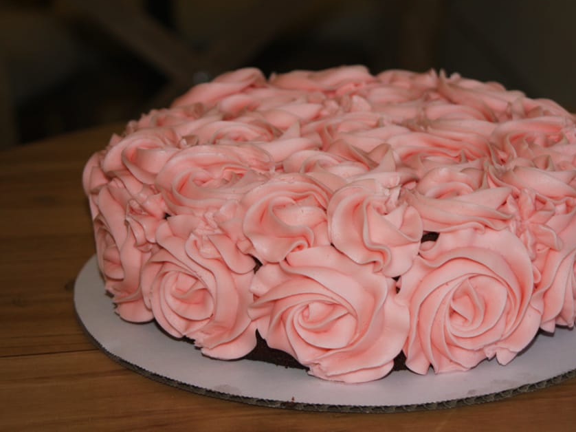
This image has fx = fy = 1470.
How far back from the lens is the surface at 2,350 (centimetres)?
69.4 centimetres
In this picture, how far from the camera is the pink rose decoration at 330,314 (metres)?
0.641 metres
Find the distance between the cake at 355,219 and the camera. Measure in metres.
0.648 metres
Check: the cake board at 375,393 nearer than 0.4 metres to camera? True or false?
false
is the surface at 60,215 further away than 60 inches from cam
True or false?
false
